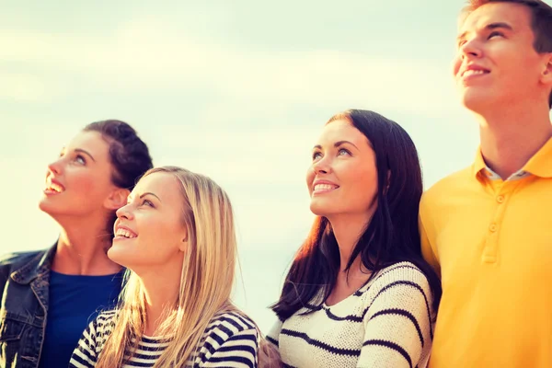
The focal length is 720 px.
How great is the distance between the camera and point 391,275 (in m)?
3.75

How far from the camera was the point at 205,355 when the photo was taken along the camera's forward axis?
3.76m

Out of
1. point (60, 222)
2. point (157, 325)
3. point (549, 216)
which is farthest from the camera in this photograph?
point (60, 222)

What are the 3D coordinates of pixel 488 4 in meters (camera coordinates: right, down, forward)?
(1.16, -0.99, 3.98)

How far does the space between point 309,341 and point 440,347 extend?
2.33ft

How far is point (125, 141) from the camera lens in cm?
541

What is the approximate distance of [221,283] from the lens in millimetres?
4074

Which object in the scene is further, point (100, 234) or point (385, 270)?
point (100, 234)

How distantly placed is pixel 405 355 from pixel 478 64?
154 centimetres

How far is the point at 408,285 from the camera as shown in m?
3.65

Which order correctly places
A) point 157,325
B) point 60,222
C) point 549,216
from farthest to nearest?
point 60,222 → point 157,325 → point 549,216

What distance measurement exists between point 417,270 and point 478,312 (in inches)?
17.1

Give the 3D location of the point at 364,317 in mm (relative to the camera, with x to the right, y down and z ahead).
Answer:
(453, 683, 3699)

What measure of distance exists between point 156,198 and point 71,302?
4.22ft

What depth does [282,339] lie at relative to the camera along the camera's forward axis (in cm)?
413

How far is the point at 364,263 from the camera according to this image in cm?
406

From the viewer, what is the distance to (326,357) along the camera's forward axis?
375 cm

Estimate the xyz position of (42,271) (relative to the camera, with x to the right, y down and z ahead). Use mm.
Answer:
(-1648, 621, 5121)

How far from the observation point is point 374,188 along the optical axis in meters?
4.18

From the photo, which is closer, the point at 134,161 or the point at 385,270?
the point at 385,270

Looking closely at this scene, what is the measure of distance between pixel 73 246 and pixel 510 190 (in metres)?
3.10

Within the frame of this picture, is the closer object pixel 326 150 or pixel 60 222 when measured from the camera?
pixel 326 150

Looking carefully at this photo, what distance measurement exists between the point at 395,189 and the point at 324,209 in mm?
447
